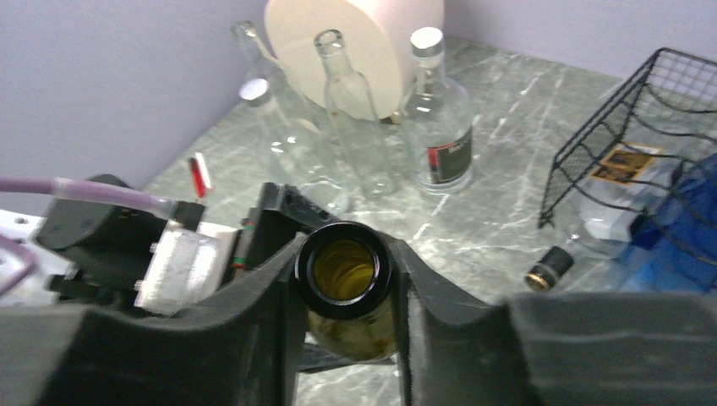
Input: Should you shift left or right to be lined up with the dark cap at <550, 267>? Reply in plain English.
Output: The dark cap at <550, 267> is positioned to the gripper's right.
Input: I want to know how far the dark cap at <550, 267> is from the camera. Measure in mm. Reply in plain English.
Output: The dark cap at <550, 267> has a depth from the camera of 387 millimetres.
